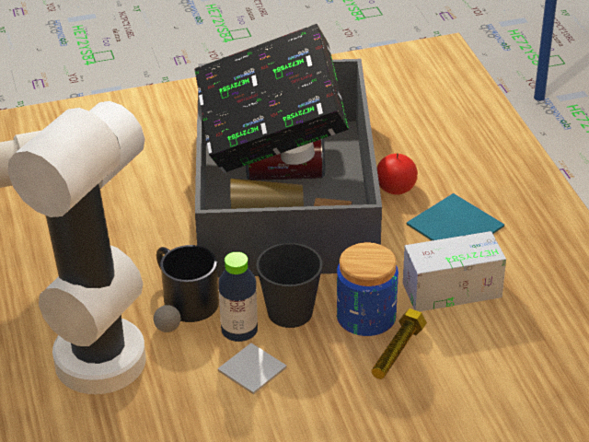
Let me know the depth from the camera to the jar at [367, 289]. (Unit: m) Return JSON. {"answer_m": 1.87}
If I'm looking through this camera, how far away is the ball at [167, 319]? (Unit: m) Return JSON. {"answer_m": 1.91}
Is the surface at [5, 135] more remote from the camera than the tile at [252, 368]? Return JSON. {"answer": true}
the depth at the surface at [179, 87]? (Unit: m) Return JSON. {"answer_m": 2.40}
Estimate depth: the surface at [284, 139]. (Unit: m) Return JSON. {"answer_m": 2.07}
